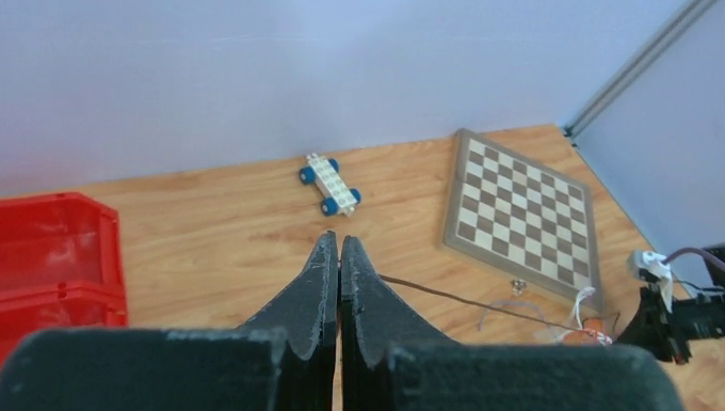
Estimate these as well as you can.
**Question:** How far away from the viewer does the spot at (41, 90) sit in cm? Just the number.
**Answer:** 46.2

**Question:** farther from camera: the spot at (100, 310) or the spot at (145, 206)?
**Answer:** spot at (145, 206)

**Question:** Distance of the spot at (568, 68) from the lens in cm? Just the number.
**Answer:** 89.0

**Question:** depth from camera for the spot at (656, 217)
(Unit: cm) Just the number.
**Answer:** 100.4

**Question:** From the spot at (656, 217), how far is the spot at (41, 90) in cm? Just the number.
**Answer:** 111.5

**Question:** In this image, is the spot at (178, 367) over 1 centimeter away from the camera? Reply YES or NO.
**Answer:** YES.

